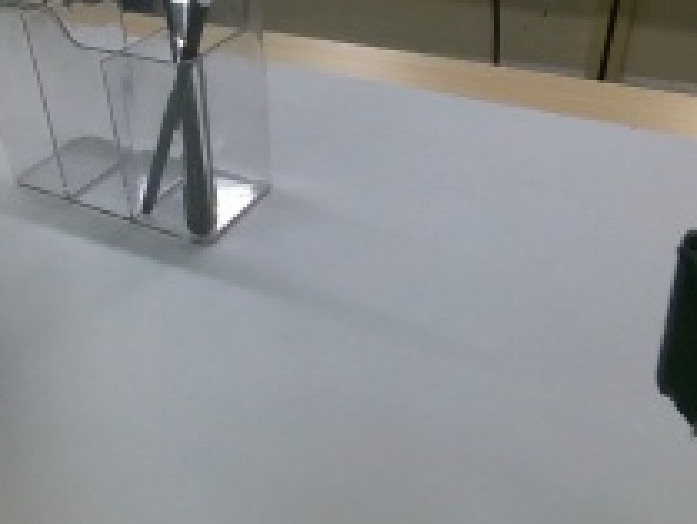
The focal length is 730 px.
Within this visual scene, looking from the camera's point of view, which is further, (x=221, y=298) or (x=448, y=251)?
(x=448, y=251)

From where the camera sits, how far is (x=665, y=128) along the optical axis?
0.439 m

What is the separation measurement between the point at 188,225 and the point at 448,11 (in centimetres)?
132.6

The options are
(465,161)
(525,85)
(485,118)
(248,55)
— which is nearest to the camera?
(248,55)

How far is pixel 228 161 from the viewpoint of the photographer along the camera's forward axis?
0.306 m

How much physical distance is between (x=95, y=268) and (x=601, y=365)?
0.199 metres

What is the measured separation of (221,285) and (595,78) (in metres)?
1.357

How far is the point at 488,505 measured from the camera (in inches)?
8.51

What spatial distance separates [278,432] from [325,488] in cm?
2.5

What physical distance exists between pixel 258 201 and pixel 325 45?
26.2cm

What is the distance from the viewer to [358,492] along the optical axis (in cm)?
21.8

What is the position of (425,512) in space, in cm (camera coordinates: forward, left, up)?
(21.3, -2.1, -7.0)

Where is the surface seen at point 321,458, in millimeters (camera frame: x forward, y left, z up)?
(226, 9, -60)

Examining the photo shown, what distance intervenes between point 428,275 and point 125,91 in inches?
5.61

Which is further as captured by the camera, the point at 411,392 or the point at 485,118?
the point at 485,118

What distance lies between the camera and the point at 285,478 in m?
0.220

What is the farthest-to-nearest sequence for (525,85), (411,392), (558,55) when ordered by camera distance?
1. (558,55)
2. (525,85)
3. (411,392)

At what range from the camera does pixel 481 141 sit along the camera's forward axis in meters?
0.386

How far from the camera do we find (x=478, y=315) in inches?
10.98

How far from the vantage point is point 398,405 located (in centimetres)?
24.5

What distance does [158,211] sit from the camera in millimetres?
313

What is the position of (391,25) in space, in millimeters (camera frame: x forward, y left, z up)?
(1568, -92, 517)
